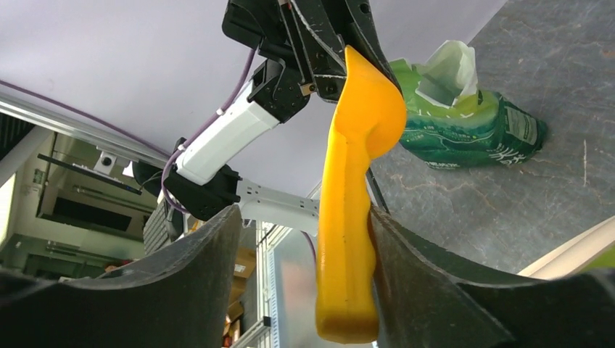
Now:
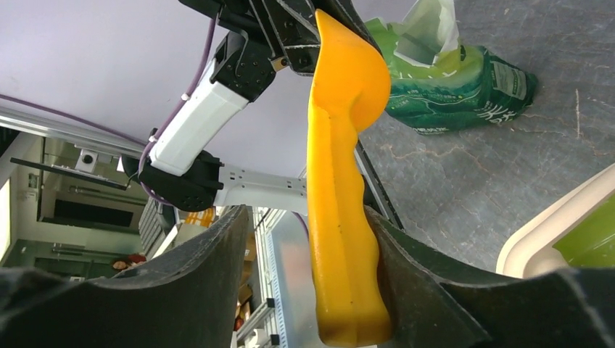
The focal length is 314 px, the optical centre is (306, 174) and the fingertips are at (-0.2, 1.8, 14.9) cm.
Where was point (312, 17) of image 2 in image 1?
[341, 52]
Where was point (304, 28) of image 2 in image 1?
[334, 61]
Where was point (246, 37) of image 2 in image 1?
[284, 65]
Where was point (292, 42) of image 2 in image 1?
[322, 71]
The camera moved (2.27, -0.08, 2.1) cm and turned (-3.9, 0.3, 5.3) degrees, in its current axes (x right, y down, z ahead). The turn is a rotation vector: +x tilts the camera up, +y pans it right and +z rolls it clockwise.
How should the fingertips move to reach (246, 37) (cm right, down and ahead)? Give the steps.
Same point in image 1: (284, 65)
Lens distortion: small
Without the rotation = (284, 65) rotated by (3.9, -0.3, -5.3) degrees = (270, 43)
Disparity in x = 270 - 246 = 24 px
Pixels from centre = 270 - 306 = -36 px
Depth = (focal length × move right - pixels from centre × move ahead) / disparity = (314 × 2.27 - (-36) × 2.1) / 24 = (712.78 - (-75.6)) / 24 = 788.38 / 24 = 32.8 cm
Right of the camera = (x - centre x) × depth / focal length = (246 - 306) × 32.8 / 314 = -6.3 cm
Down from the camera = (y - centre y) × depth / focal length = (37 - 174) × 32.8 / 314 = -14.3 cm
Offset = (right, down, depth) - fingertips = (-6.3, -14.3, 32.8) - (-0.2, 1.8, 14.9) = (-6.1, -16.1, 17.9) cm
Is that point where the fingertips would close? no
